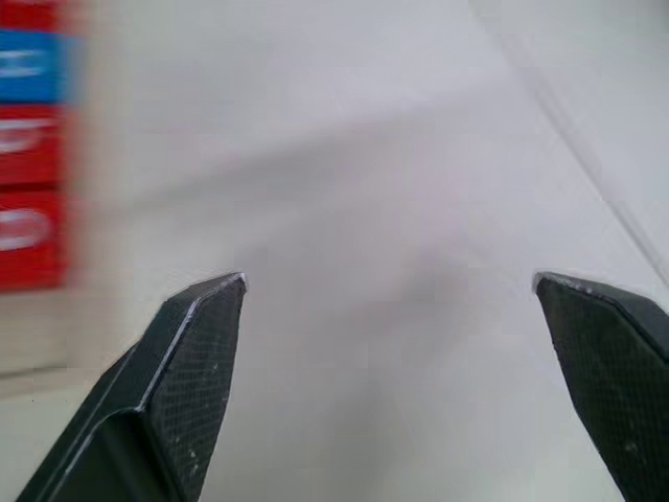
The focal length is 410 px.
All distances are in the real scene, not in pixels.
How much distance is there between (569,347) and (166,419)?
0.080 metres

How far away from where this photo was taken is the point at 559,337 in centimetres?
9.1

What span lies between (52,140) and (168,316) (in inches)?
4.32

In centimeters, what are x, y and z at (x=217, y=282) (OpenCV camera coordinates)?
(-2.4, 0.7, 8.9)

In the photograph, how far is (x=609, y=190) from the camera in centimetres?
21.2

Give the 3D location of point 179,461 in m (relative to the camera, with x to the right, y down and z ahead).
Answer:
(-0.024, 0.033, 0.064)

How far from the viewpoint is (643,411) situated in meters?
0.065

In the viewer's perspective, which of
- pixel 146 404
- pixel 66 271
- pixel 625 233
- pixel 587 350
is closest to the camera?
pixel 146 404

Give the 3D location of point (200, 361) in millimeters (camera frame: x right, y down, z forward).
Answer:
(-23, 20, 72)

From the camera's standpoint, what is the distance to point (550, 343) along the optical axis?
12.8 centimetres

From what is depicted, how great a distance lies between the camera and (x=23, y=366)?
11.9cm

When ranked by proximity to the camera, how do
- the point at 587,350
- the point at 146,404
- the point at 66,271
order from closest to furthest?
the point at 146,404, the point at 587,350, the point at 66,271

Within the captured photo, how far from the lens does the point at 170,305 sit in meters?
0.074

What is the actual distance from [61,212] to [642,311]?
15.9 cm

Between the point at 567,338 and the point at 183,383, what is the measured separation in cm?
7.8

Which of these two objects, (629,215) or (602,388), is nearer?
(602,388)

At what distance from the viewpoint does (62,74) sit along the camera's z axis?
0.151 m

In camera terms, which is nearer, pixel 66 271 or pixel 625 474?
pixel 625 474

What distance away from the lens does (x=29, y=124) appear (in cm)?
14.0

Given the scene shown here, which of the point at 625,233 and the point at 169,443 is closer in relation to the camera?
the point at 169,443

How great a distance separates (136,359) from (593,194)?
22.4cm

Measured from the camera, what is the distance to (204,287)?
8.4cm
